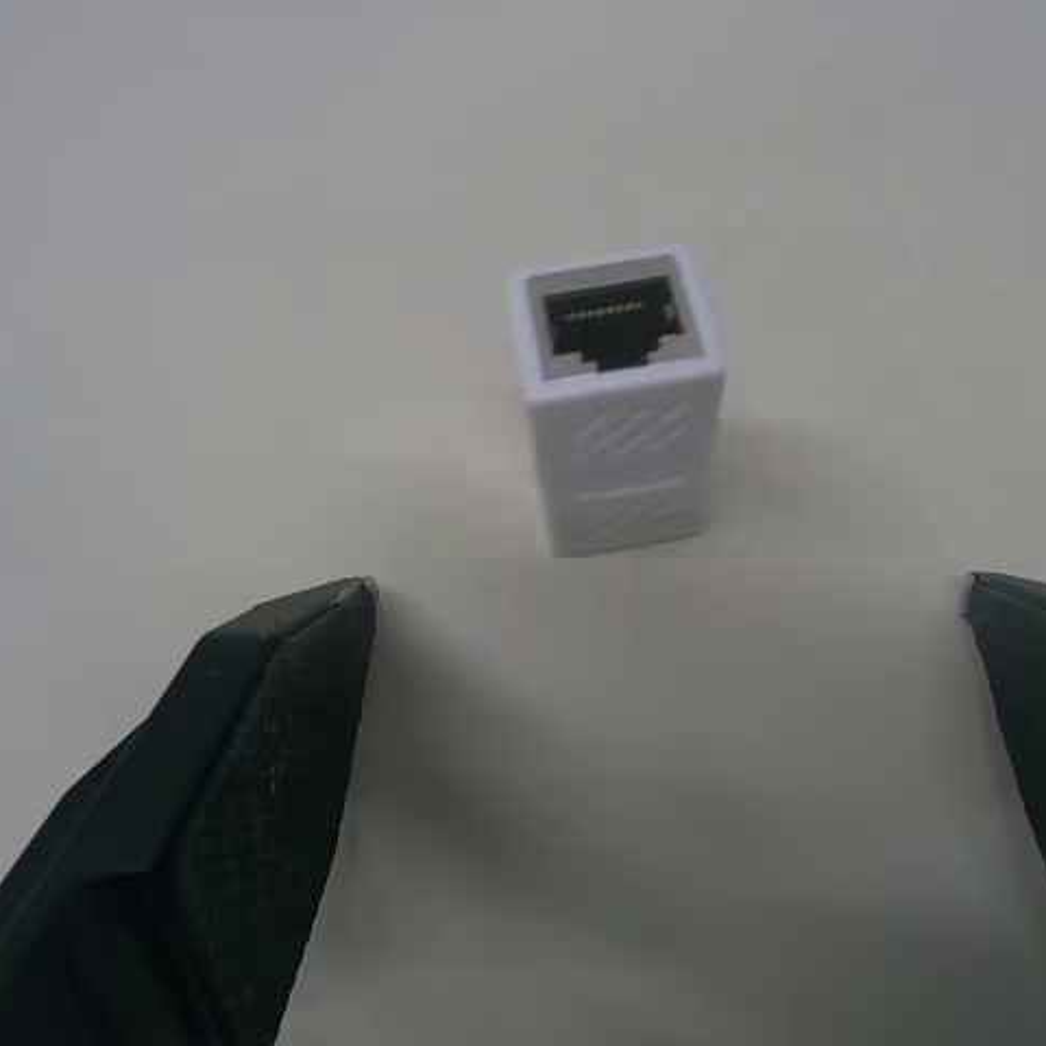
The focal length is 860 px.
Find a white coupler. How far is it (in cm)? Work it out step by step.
Pixel: (619, 395)
Opposite edges: (529, 417), (722, 385)
Size in pixels = √((722 − 529)² + (417 − 385)²) = 196 px
Real size ≈ 1.9 cm
Distance = focal length × real size ÷ size in pixels = 860 × 1.9 ÷ 196 = 8.3 cm
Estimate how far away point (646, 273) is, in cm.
8.8
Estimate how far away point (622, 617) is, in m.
0.10
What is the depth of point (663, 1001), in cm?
8.3
